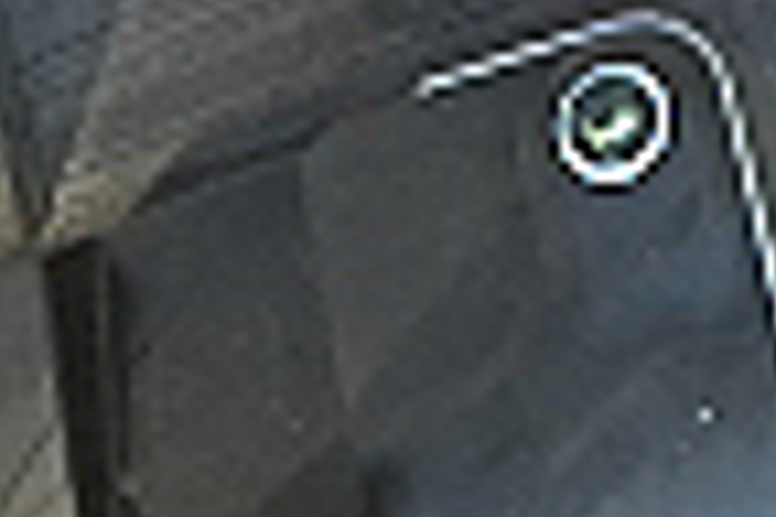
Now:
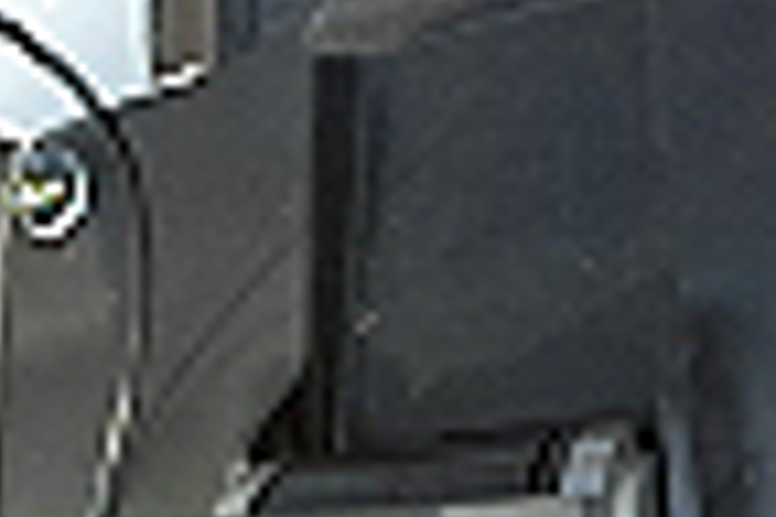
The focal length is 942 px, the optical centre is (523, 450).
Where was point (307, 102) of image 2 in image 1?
[41, 300]
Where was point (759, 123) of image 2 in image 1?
[400, 300]
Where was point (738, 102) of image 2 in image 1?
[381, 281]
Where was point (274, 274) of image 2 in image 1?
[39, 459]
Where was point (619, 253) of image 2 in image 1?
[320, 407]
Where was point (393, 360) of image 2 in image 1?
out of view
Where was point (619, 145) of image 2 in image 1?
[310, 309]
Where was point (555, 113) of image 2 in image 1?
[256, 282]
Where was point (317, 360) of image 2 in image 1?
out of view
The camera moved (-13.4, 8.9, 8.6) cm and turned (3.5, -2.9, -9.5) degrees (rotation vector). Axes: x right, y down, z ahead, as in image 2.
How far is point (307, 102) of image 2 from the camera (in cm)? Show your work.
Same point in image 1: (41, 300)
Lens distortion: small
Without the rotation = (41, 300) rotated by (-3.5, 2.9, 9.5) degrees = (129, 290)
Shift in y = 290 − 102 = 188 px
Pixels from centre = 290 − 450 = -160 px
Depth = (focal length × move down − pixels from centre × move ahead) / shift = (942 × 8.9 − (-160) × 8.6) / 188 = (8383.8 − (-1376)) / 188 = 9759.8 / 188 = 51.9 cm
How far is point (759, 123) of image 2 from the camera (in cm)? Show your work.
Same point in image 1: (400, 300)
Lens distortion: small
Without the rotation = (400, 300) rotated by (-3.5, 2.9, 9.5) degrees = (470, 345)
Shift in x = 470 − 759 = -289 px
Pixels from centre = 470 − 523 = -53 px
Depth = (focal length × move right − pixels from centre × move ahead) / shift = (942 × (-13.4) − (-53) × 8.6) / (-289) = (-12622.8 − (-455.8)) / (-289) = -12167 / (-289) = 42.1 cm
